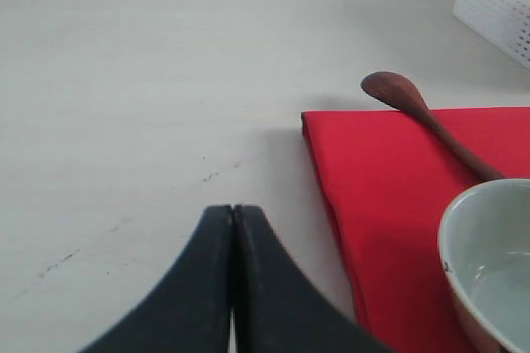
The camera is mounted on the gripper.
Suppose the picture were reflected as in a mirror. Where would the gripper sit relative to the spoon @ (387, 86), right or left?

right

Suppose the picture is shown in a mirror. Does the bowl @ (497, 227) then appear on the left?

yes

